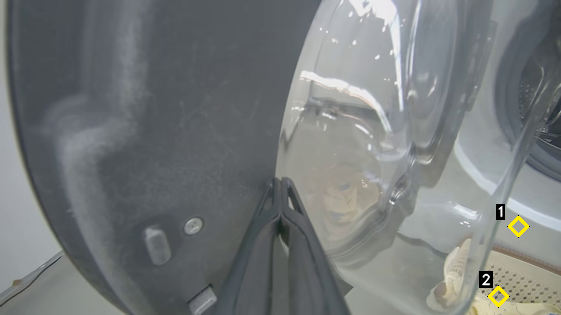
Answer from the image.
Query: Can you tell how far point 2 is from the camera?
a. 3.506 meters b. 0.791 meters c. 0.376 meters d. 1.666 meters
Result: c. 0.376 meters
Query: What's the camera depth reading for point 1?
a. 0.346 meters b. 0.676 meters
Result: a. 0.346 meters
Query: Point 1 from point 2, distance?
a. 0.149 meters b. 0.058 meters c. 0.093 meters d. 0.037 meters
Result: a. 0.149 meters
